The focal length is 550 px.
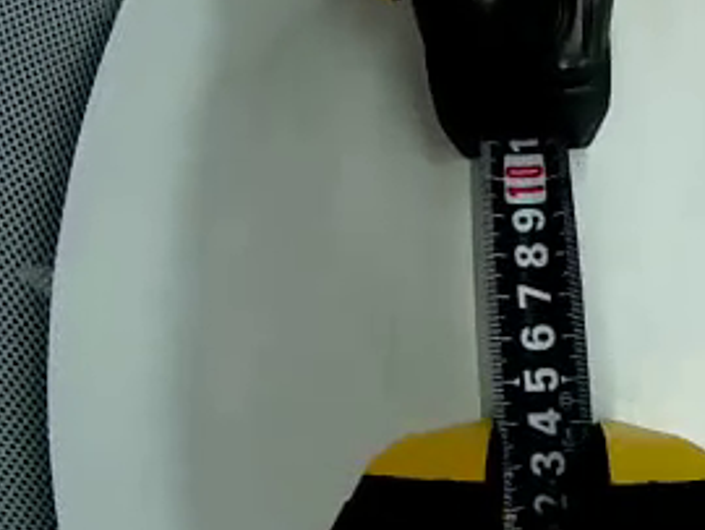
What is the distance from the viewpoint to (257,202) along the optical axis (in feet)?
0.56

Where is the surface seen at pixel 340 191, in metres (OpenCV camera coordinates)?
(-0.004, -0.021, 0.162)

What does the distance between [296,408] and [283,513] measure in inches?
1.25

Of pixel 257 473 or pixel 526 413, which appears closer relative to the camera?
pixel 526 413

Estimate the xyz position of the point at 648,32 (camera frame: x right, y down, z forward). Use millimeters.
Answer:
(87, -70, 138)

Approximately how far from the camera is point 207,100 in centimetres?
18.9

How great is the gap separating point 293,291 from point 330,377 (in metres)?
0.03

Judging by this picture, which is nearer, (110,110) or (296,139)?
(296,139)

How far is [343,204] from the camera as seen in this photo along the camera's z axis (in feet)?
0.53

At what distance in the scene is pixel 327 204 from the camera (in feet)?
0.53

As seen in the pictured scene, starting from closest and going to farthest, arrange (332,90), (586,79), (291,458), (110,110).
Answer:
(586,79) → (291,458) → (332,90) → (110,110)

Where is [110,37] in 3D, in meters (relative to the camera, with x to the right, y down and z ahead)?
(-0.118, -0.092, 0.222)

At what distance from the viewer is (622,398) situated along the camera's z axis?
0.404 ft

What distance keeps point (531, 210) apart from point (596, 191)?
2.5 cm

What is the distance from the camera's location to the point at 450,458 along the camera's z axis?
0.10 m

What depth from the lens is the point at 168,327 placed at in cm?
17.4

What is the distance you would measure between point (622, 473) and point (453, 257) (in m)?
0.08

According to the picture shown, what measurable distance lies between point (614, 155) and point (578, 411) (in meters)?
0.07

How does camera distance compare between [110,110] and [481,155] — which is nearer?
[481,155]

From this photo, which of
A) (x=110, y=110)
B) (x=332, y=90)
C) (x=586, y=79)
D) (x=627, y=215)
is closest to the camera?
(x=586, y=79)

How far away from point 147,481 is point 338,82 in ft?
0.48

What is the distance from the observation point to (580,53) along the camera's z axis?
3.97 inches

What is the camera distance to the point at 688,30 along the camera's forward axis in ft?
0.44
